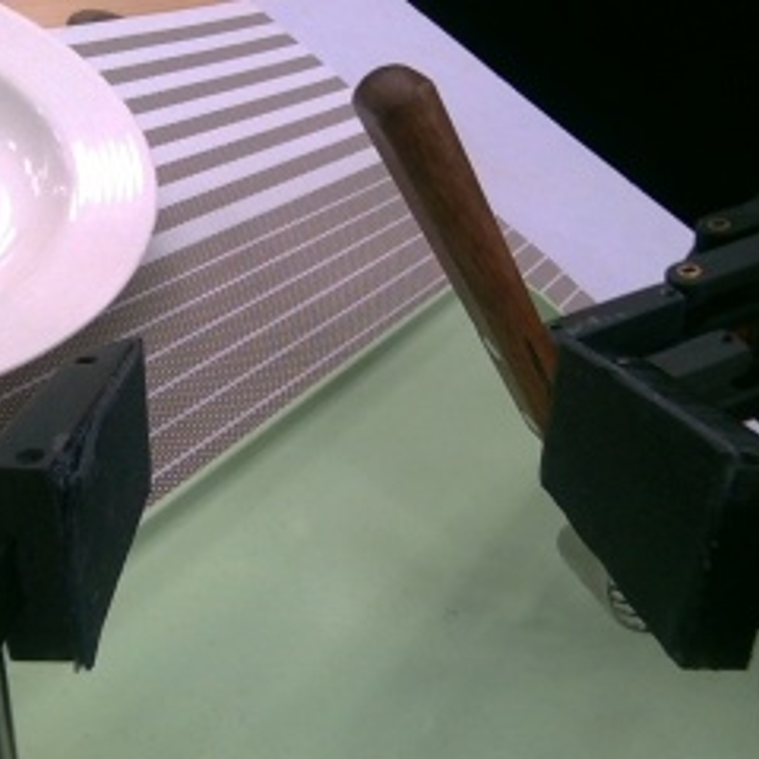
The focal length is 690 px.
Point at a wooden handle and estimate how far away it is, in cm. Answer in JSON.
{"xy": [396, 102], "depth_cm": 10.6}
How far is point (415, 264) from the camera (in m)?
0.345
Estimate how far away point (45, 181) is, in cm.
26.2
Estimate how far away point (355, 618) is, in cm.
22.3
